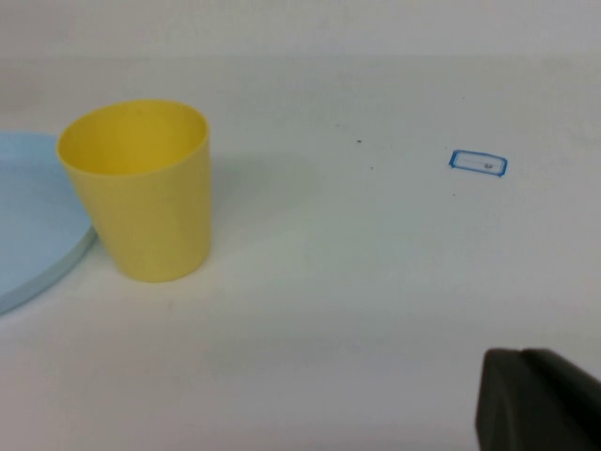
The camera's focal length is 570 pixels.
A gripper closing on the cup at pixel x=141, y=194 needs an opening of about 6.7 centimetres.
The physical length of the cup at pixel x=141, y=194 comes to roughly 10.4 centimetres.
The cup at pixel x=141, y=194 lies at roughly 27.1 centimetres from the camera.
